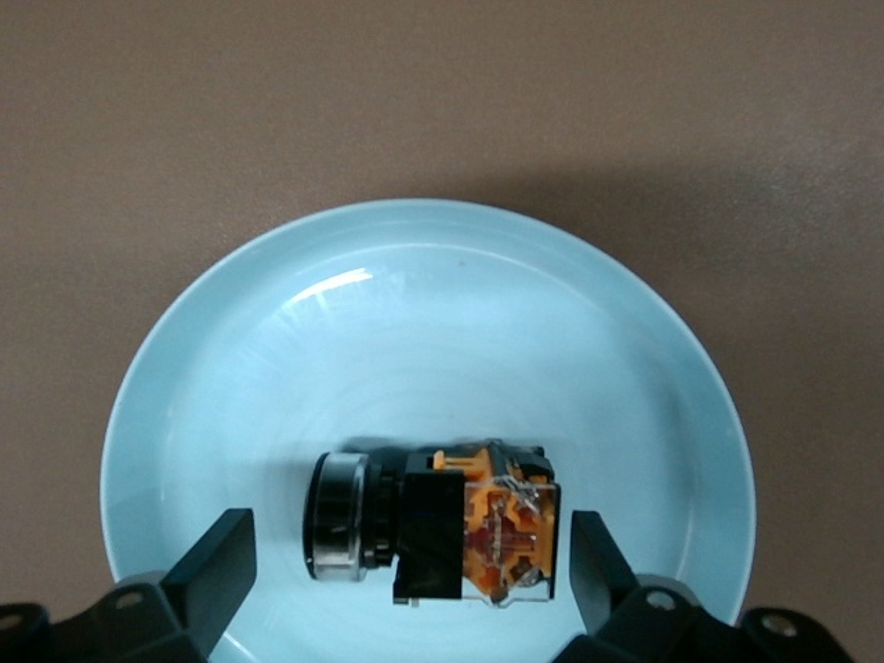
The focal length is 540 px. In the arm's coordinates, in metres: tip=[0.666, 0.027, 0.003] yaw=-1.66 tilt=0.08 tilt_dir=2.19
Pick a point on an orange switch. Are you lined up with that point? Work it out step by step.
Orange switch: pixel (439, 525)
Going straight down, the gripper lands at: (412, 539)
Gap right in the image: about 0.010 m
Gap up in the image: about 0.018 m
Image right, in the arm's axes = (cos(yaw), sin(yaw)) = (cos(-1.66), sin(-1.66)) = (-0.089, -0.996)
Image up, in the arm's axes = (-sin(yaw), cos(yaw)) = (0.996, -0.089)
Move = gap right * image right + gap up * image up = 0.010 * (-0.089, -0.996) + 0.018 * (0.996, -0.089) = (0.017, -0.012) m
Goal = tip + move = (0.666, 0.027) + (0.017, -0.012) = (0.683, 0.015) m
Distance to move = sqrt(0.017^2 + (-0.012)^2) = 0.021 m
Lined up (within 0.02 m)? 0.021 >= 0.02, so no
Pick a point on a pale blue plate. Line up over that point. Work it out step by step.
Pale blue plate: pixel (192, 401)
Going straight down, the gripper lands at: (412, 539)
Gap right in the image: about -0.062 m
Gap up in the image: about 0.047 m
Image right, in the arm's axes = (cos(yaw), sin(yaw)) = (cos(-1.66), sin(-1.66)) = (-0.089, -0.996)
Image up, in the arm's axes = (-sin(yaw), cos(yaw)) = (0.996, -0.089)
Move = gap right * image right + gap up * image up = -0.062 * (-0.089, -0.996) + 0.047 * (0.996, -0.089) = (0.052, 0.058) m
Goal = tip + move = (0.666, 0.027) + (0.052, 0.058) = (0.718, 0.085) m
Distance to move = sqrt(0.052^2 + 0.058^2) = 0.078 m
Lined up before moving (within 0.02 m)? 0.078 >= 0.02, so no
